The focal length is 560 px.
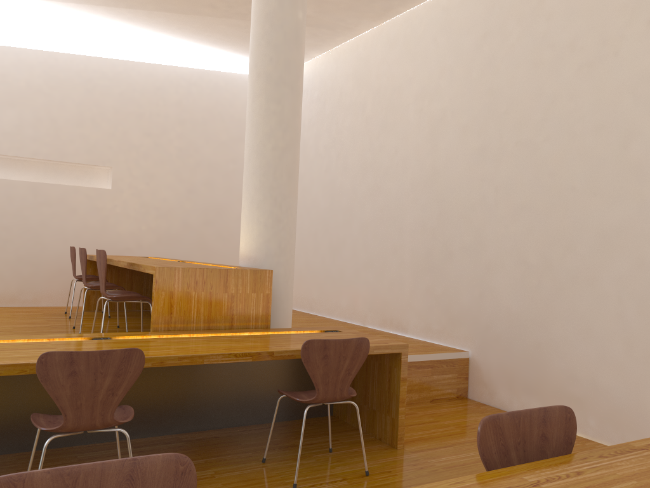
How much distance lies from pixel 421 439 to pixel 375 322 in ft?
7.55

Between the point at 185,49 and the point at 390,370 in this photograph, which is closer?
the point at 390,370

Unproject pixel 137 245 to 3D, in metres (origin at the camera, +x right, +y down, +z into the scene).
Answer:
(-2.27, 0.02, 6.80)

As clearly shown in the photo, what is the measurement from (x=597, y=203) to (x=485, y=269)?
41.8 inches

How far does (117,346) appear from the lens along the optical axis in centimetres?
275

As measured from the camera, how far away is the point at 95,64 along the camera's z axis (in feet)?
21.5

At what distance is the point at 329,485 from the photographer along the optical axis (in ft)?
8.84

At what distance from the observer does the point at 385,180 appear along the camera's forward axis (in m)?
5.68

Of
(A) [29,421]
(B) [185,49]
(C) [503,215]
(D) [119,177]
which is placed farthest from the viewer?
(B) [185,49]

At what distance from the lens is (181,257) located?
706 cm

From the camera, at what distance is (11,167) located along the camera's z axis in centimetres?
632

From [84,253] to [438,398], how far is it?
3.00 meters

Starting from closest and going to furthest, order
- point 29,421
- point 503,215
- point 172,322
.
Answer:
point 29,421 < point 172,322 < point 503,215

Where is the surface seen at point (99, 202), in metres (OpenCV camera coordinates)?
(-2.64, -0.49, 6.58)

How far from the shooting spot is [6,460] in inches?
110

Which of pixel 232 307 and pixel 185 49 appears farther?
pixel 185 49

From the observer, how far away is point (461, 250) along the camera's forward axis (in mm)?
4691

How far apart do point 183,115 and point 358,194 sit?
8.45 feet

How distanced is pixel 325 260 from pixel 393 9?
9.22ft

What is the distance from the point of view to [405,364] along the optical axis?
3.26 meters

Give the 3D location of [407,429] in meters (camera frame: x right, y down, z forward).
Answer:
(0.53, 1.19, 3.62)

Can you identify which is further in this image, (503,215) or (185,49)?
(185,49)

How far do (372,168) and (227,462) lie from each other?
3.68 m
